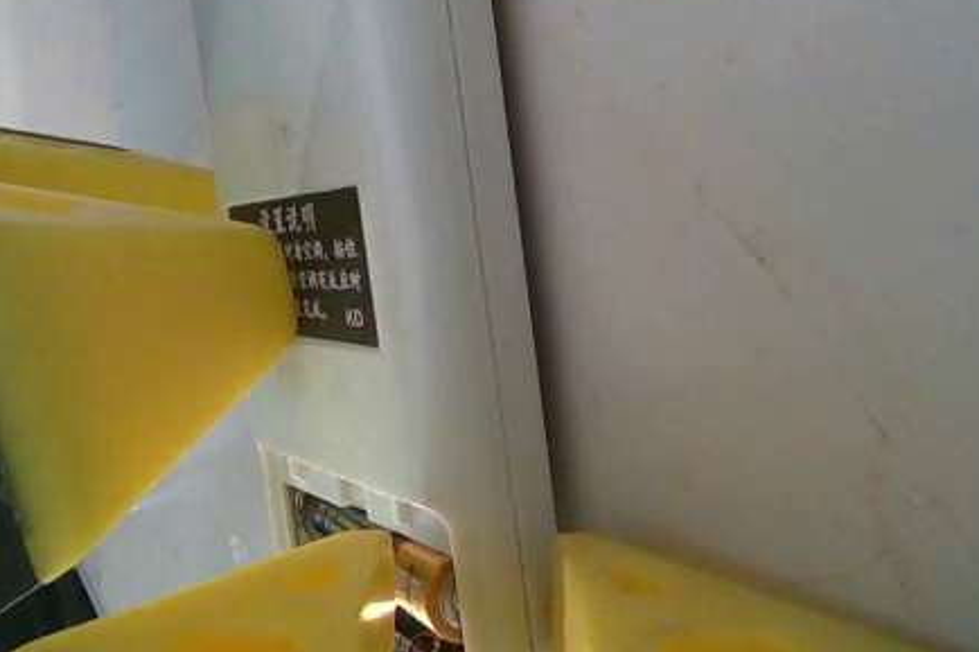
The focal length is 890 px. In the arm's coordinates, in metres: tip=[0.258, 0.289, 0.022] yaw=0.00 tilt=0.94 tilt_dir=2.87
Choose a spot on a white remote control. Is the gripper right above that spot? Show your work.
White remote control: at (400, 125)
Going straight down, the gripper lands at: (475, 574)
Offset right in the image ≈ -0.009 m
Offset up in the image ≈ 0.047 m
Image right, in the arm's axes = (cos(yaw), sin(yaw)) = (cos(0.00), sin(0.00)) = (1.000, 0.000)
Image up, in the arm's axes = (-sin(yaw), cos(yaw)) = (0.000, 1.000)
Move = offset right × image right + offset up × image up = -0.009 × (1.000, 0.000) + 0.047 × (0.000, 1.000) = (-0.009, 0.047) m
Target = tip + move = (0.258, 0.289) + (-0.009, 0.047) = (0.249, 0.336) m
Distance to move = √((-0.009)² + 0.047²) = 0.048 m
Lined up (within 0.02 m)? 0.048 ≥ 0.02, so no
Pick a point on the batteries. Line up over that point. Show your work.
Batteries: at (431, 585)
Going straight down, the gripper lands at: (475, 574)
Offset right in the image ≈ -0.003 m
Offset up in the image ≈ -0.001 m
Image right, in the arm's axes = (cos(yaw), sin(yaw)) = (cos(0.00), sin(0.00)) = (1.000, 0.000)
Image up, in the arm's axes = (-sin(yaw), cos(yaw)) = (0.000, 1.000)
Move = offset right × image right + offset up × image up = -0.003 × (1.000, 0.000) + (-0.001) × (0.000, 1.000) = (-0.003, -0.001) m
Target = tip + move = (0.258, 0.289) + (-0.003, -0.001) = (0.255, 0.288) m
Distance to move = √((-0.003)² + (-0.001)²) = 0.003 m
Lined up already (within 0.02 m)? 0.003 < 0.02, so yes
